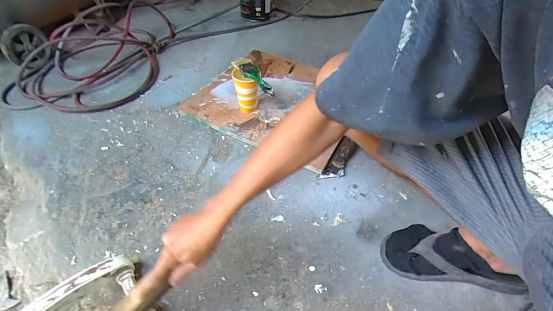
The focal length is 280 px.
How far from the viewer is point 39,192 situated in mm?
703

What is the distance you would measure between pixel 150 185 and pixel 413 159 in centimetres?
58.8

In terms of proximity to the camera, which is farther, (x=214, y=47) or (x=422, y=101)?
(x=214, y=47)

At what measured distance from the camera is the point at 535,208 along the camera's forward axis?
0.315 meters

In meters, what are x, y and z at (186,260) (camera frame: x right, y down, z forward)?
(-0.134, 0.155, 0.421)

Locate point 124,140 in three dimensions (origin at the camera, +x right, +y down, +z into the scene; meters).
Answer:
(-0.427, -0.043, 0.797)

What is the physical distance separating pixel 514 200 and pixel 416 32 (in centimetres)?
25.6

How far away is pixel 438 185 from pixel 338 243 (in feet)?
0.877

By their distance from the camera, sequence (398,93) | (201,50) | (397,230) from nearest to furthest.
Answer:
(398,93) → (397,230) → (201,50)

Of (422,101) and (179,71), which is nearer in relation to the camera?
(422,101)

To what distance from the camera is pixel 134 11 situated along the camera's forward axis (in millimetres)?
1265

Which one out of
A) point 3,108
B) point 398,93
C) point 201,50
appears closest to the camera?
point 398,93

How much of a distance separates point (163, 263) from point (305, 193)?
36.1 centimetres

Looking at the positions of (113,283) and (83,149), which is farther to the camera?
(83,149)

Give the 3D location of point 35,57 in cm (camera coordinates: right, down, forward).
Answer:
(-86.9, -35.2, 102.3)

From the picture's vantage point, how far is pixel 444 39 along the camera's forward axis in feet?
0.681

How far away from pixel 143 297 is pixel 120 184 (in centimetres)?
34.9

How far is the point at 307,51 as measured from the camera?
1.183 m

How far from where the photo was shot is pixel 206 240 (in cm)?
41.1

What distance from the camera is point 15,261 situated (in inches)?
24.52

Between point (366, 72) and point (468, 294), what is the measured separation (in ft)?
1.757

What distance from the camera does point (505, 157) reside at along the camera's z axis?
1.179 feet

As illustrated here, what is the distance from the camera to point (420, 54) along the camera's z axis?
215 millimetres
